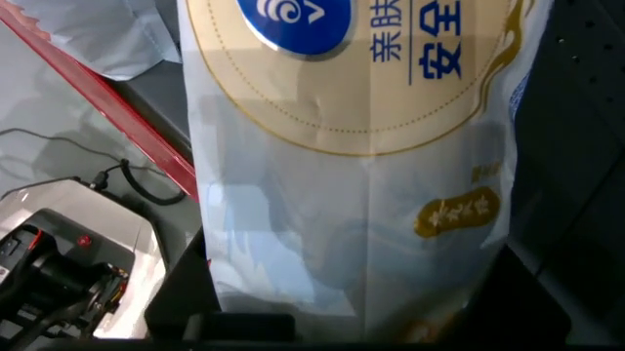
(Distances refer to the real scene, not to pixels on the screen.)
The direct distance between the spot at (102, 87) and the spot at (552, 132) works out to 38 cm.
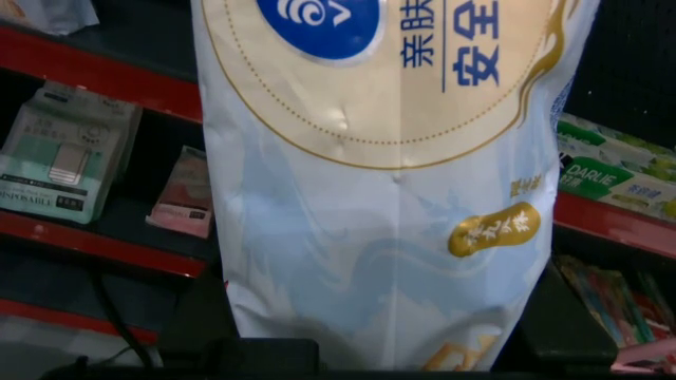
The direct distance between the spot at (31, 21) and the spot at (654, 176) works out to 70 cm.
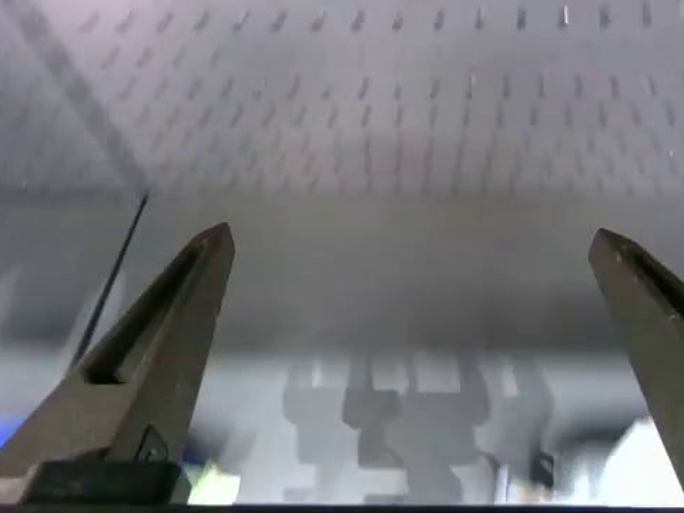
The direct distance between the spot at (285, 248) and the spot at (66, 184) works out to 24 cm.
